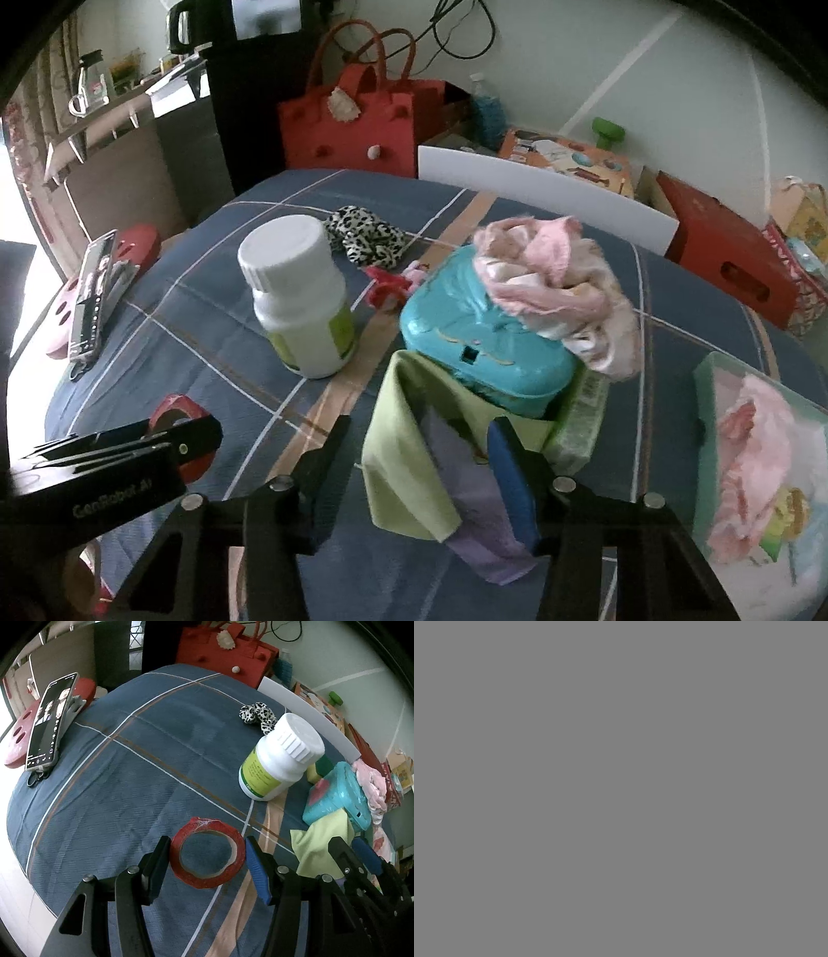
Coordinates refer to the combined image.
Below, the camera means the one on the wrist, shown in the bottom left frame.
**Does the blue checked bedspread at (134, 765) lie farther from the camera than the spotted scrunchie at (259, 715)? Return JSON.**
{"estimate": false}

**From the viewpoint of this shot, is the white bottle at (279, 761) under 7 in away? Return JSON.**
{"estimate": true}

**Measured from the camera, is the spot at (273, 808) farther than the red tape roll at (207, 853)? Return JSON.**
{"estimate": true}

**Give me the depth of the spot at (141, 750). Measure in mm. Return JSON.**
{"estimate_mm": 176}

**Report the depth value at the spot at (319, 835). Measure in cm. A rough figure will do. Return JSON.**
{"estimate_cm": 14}

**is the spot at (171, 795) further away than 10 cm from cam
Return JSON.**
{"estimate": true}

